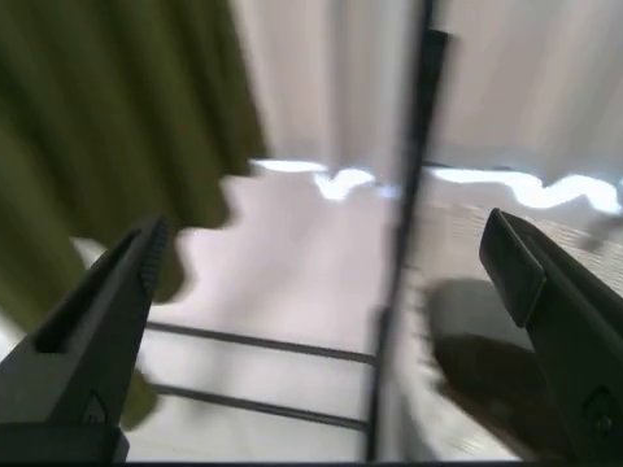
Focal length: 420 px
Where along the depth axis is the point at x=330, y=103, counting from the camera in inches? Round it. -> 45 inches
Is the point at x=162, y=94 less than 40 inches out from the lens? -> yes
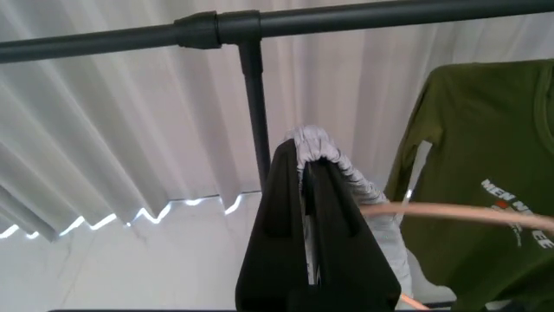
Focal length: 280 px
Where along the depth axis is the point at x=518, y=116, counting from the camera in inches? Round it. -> 17 inches
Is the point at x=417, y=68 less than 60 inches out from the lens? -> yes
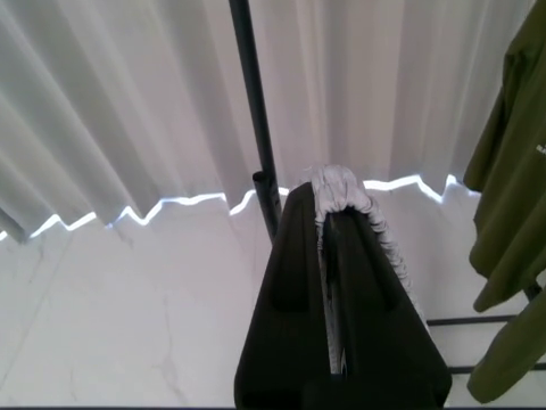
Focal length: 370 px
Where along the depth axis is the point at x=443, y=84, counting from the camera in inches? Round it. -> 47 inches
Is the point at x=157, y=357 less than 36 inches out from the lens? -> no
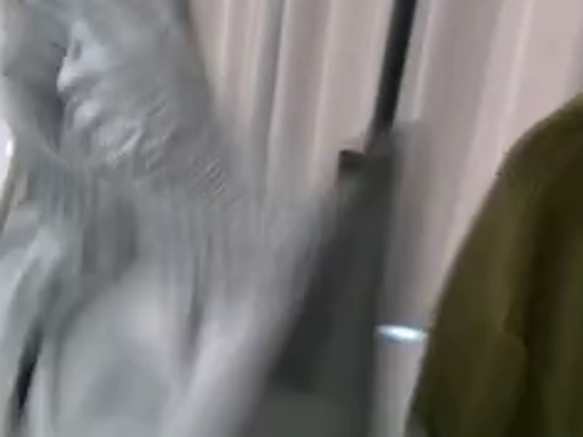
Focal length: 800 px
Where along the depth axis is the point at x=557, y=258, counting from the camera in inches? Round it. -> 19 inches
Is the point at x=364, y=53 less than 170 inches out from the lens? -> yes
